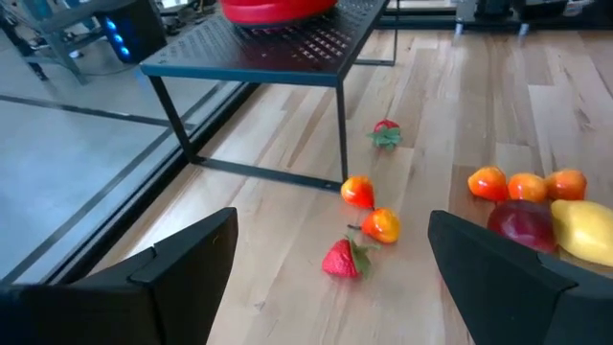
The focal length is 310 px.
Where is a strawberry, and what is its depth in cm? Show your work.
Position in the image: (346, 263)
Edge pixels: (328, 252), (370, 263)
Apparent size = √((370 − 328)² + (263 − 252)²) = 43 px
True size ≈ 3.6 cm
Distance = focal length × true size / apparent size = 310 × 3.6 / 43 = 26.0 cm
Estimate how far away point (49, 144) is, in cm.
210.2
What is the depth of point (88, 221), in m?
1.51
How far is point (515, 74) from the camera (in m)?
0.47
